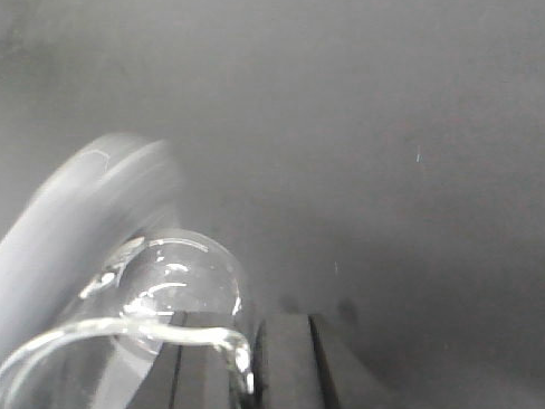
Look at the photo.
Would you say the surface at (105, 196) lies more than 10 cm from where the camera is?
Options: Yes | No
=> Yes
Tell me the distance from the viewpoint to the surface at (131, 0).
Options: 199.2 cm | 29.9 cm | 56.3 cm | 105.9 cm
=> 56.3 cm
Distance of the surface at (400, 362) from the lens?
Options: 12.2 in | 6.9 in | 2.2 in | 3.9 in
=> 12.2 in
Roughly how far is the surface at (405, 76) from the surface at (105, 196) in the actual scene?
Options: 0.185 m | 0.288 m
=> 0.288 m
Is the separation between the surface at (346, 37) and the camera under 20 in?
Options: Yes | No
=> Yes
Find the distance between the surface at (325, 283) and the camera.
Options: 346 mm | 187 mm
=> 346 mm
